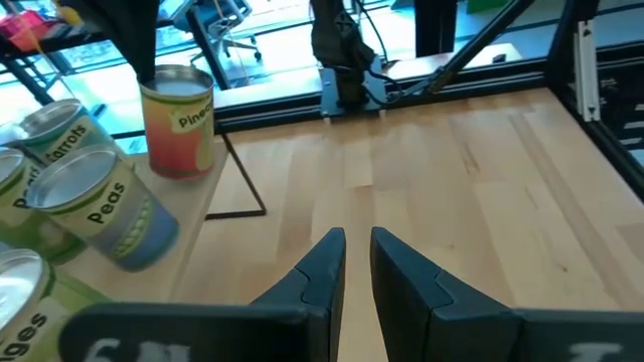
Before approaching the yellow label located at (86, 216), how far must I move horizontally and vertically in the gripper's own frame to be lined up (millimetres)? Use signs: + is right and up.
(-191, -51)
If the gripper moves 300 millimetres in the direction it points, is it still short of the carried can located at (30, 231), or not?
No
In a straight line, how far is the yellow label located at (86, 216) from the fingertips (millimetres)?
233
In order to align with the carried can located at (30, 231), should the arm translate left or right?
left
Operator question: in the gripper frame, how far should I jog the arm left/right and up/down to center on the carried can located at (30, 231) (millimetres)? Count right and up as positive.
(-280, -86)
